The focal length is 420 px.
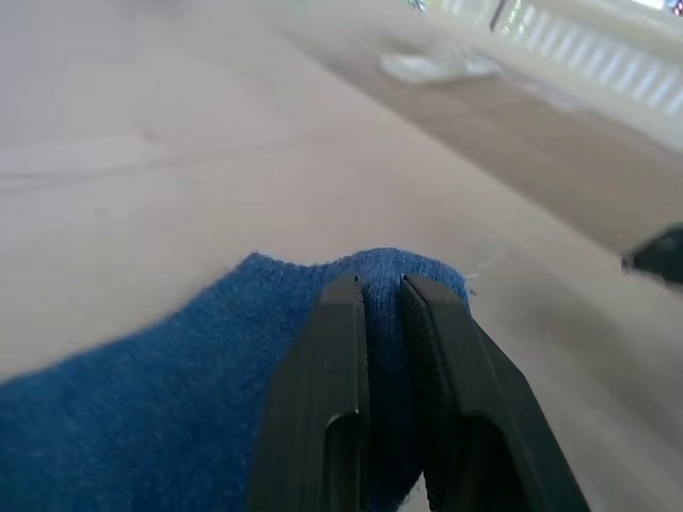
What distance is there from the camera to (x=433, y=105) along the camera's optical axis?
0.336 meters

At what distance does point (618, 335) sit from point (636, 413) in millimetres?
40

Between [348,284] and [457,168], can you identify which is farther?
[457,168]

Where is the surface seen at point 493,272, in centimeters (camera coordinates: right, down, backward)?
(6.9, 0.6, -19.2)

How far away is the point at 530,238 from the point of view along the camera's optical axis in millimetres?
224

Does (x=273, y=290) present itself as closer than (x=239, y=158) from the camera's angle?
Yes

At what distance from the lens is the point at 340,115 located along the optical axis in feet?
0.916

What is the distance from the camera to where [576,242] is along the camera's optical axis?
23.4 centimetres

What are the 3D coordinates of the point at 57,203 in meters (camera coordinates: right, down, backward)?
(-0.107, -0.021, -0.156)

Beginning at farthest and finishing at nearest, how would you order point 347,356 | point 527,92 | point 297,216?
1. point 527,92
2. point 297,216
3. point 347,356

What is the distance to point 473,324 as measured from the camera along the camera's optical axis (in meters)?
0.073

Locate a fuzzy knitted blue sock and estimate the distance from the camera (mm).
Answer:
(160, 373), 109 mm

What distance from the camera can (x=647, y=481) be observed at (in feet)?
0.427

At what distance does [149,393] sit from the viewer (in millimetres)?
104

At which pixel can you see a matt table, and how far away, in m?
(160, 138), 0.205 m

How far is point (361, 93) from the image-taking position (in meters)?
0.316

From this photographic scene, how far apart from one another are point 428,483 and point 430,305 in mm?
29

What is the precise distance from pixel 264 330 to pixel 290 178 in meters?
0.104

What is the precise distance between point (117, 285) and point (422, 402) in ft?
0.348
